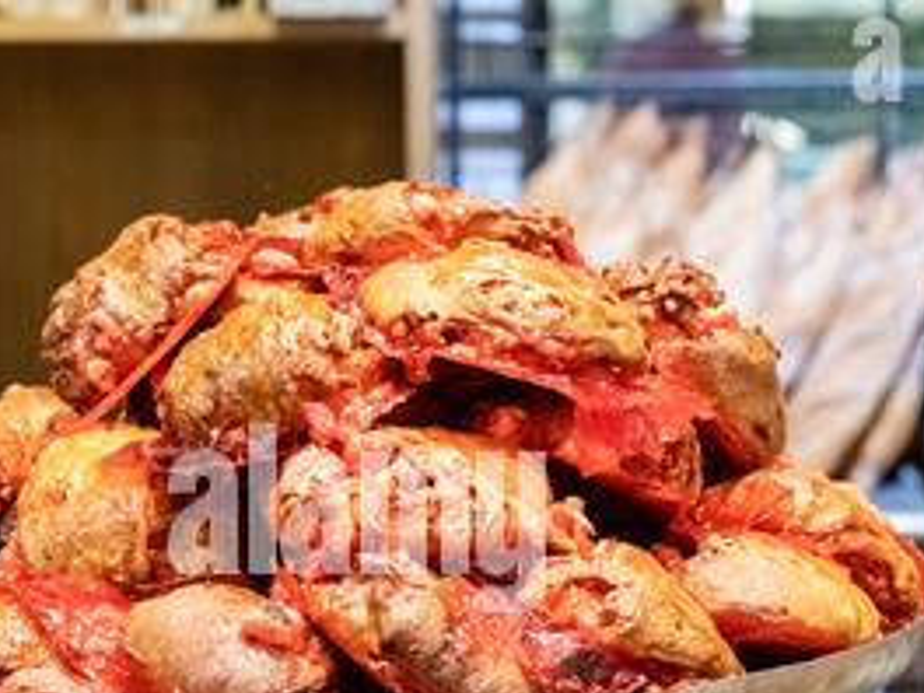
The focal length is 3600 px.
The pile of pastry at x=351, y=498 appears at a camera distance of 144.8 centimetres.
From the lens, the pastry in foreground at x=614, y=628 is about 146.0 centimetres away.
